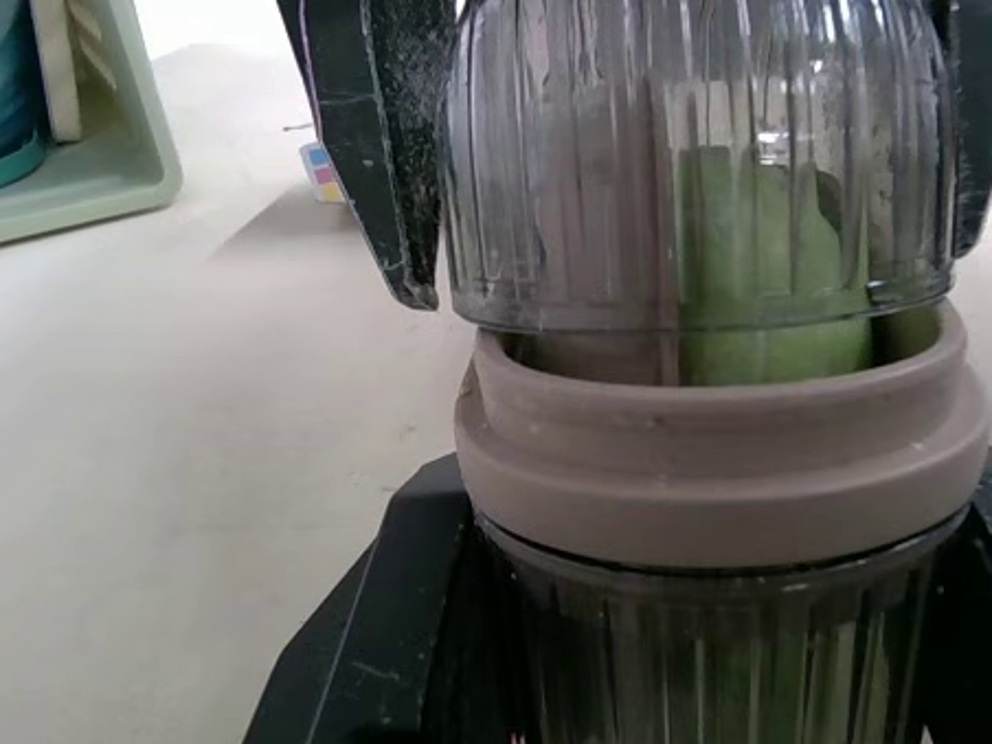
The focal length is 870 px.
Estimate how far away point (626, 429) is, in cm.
5.8
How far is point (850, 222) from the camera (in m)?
0.060
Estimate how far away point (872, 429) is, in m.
0.059
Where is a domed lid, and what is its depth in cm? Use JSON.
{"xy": [738, 38], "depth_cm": 5.9}
